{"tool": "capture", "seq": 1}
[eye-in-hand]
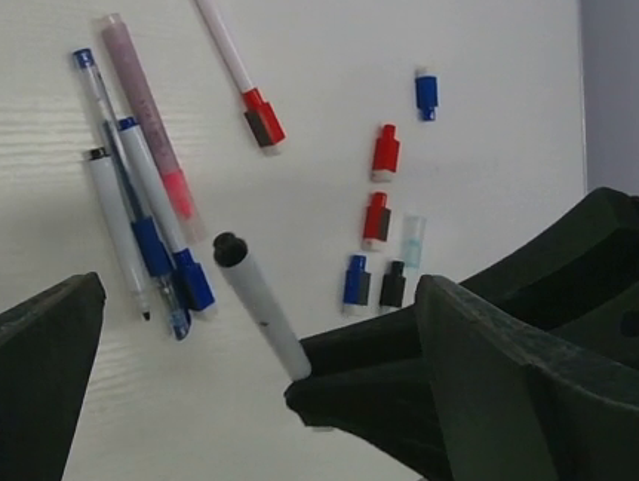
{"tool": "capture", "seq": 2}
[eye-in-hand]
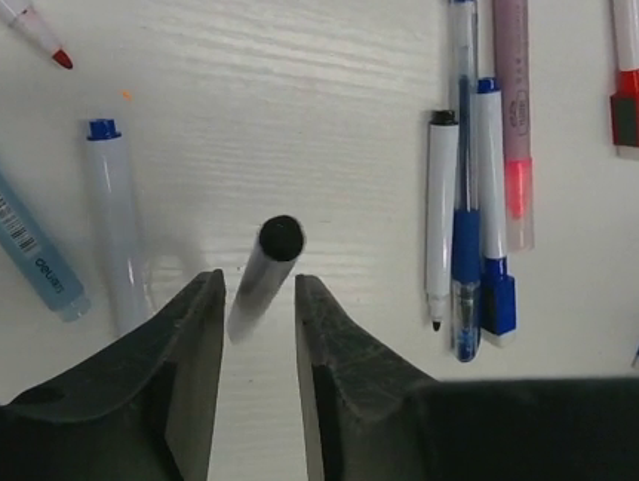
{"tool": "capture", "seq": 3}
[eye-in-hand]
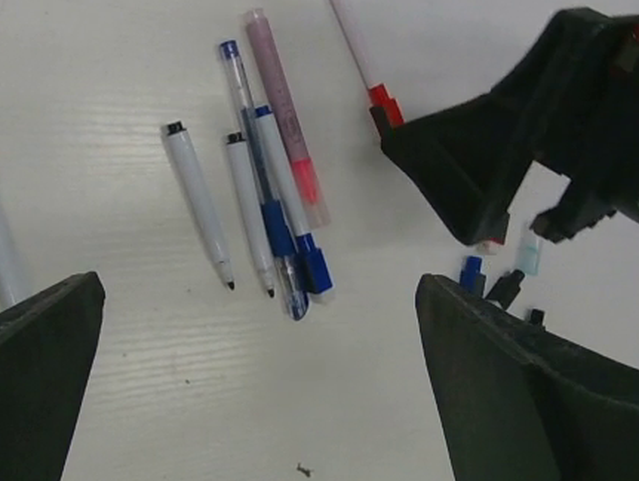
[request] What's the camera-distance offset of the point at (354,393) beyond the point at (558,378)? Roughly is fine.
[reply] 264 millimeters
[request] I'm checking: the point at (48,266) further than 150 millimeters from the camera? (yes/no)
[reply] yes
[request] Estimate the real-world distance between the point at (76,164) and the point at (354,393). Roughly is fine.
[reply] 204 millimeters
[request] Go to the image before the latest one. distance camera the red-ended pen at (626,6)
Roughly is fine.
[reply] 236 millimeters
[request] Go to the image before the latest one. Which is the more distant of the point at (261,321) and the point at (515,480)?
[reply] the point at (261,321)
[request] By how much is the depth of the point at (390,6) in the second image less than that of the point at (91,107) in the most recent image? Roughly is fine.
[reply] 58 millimeters
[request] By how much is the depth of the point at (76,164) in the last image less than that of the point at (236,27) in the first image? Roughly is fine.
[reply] 71 millimeters
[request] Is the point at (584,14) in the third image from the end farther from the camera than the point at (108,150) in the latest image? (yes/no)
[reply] yes
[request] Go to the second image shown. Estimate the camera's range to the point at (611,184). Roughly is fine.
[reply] 270 millimeters
